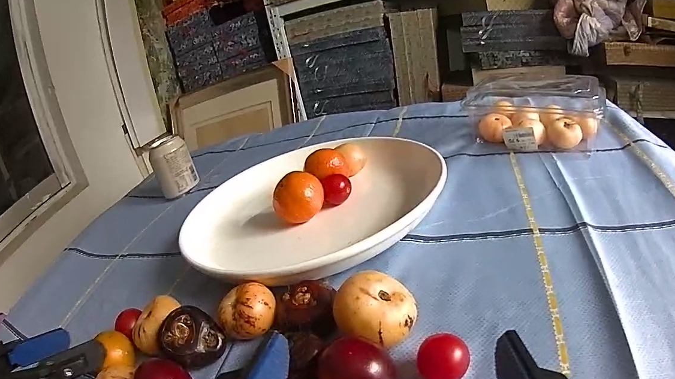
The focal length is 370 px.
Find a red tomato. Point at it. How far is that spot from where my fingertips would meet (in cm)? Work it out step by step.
Where the fingertips would meet: pixel (393, 345), depth ~ 12.9 cm
Red tomato: pixel (441, 357), depth ~ 17.6 cm
Ahead = object depth - fingertip depth = 17.6 - 12.9 = 4.7 cm
Right of the fingertips ~ 2.4 cm
Down from the fingertips ~ 1.9 cm
Straight-line distance = sqrt(ahead**2 + right**2 + down**2) = sqrt(4.7**2 + 2.4**2 + 1.9**2) = 5.6 cm
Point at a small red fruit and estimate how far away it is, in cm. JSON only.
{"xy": [124, 324], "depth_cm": 23.0}
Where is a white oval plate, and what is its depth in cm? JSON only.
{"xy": [234, 237], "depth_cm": 33.8}
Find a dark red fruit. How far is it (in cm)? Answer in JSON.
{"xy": [358, 373], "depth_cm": 16.7}
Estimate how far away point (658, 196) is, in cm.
28.0
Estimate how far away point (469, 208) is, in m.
0.323
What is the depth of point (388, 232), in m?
0.244
